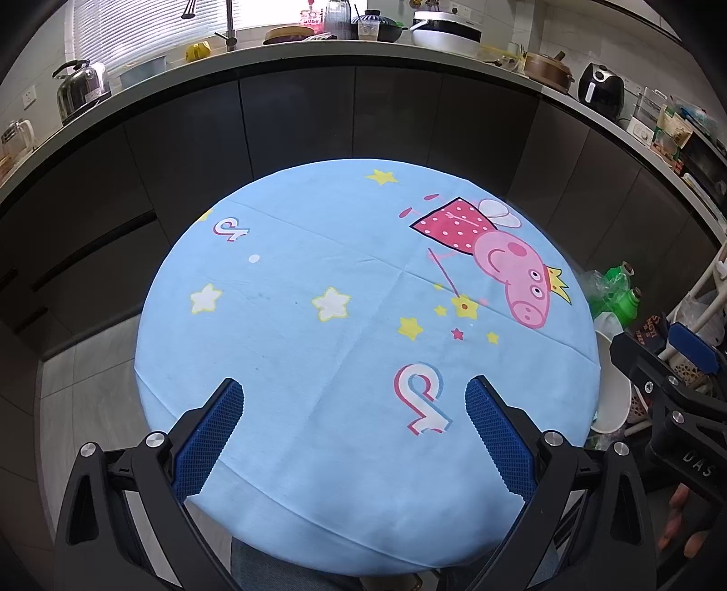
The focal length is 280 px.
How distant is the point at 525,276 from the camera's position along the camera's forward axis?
0.987 feet

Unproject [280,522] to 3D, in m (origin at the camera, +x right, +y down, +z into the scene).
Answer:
(-0.054, 0.154, 0.149)

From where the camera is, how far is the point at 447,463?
18.1cm

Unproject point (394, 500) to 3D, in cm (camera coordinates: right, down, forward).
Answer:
(2.7, 14.0, 16.4)

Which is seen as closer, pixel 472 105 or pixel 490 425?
pixel 490 425

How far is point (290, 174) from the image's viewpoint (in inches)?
16.51

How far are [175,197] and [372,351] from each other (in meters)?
0.79

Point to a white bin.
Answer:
(614, 409)

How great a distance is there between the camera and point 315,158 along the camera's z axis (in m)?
0.80

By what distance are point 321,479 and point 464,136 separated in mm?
1232

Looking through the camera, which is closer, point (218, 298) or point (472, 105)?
point (218, 298)

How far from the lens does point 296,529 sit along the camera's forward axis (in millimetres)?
147

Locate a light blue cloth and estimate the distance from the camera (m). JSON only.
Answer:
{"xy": [318, 355], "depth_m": 0.235}

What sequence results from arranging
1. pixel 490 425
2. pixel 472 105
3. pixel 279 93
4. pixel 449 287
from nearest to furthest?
pixel 490 425
pixel 449 287
pixel 279 93
pixel 472 105

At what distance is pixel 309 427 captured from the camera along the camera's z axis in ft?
0.65

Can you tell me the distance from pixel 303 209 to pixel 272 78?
52.9cm

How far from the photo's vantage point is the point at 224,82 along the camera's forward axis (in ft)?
1.59

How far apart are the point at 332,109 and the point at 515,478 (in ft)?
2.95

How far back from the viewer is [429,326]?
25.6 centimetres
